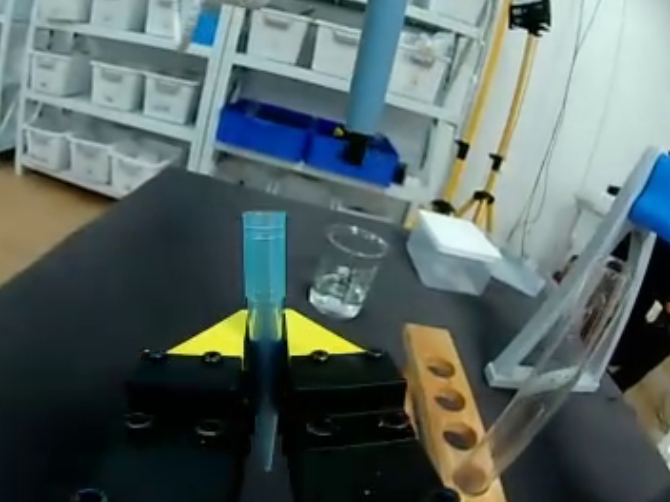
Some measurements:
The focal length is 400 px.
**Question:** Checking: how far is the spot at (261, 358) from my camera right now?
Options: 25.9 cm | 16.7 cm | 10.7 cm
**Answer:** 10.7 cm

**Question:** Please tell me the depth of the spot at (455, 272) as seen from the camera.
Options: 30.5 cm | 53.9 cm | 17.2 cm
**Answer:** 53.9 cm

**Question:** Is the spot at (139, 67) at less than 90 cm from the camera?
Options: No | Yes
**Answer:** No

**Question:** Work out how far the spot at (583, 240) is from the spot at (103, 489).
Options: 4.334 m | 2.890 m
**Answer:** 2.890 m

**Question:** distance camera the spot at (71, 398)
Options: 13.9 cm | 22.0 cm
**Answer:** 22.0 cm

